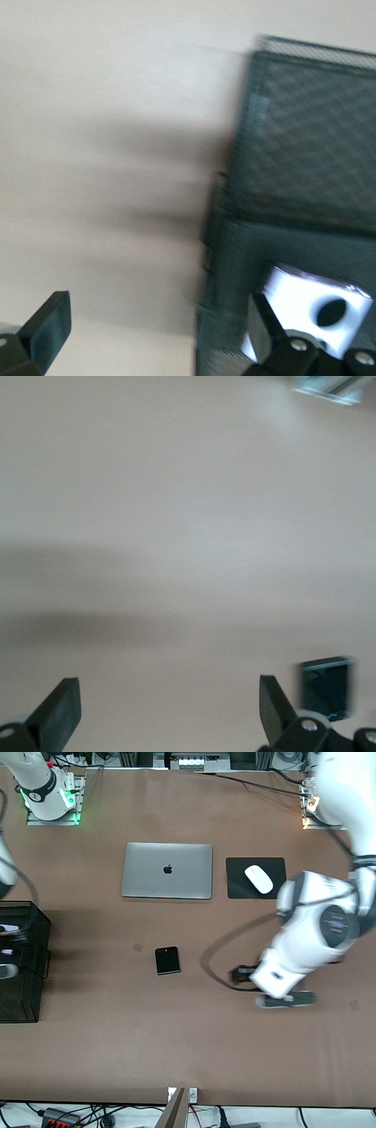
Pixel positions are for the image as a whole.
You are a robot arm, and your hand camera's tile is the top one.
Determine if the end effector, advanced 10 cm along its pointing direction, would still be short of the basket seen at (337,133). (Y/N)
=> Y
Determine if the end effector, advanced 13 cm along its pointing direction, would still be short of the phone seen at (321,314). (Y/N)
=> N
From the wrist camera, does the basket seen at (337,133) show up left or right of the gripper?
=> With the gripper as reference, the basket seen at (337,133) sits to the right.
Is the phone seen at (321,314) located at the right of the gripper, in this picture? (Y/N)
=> Y
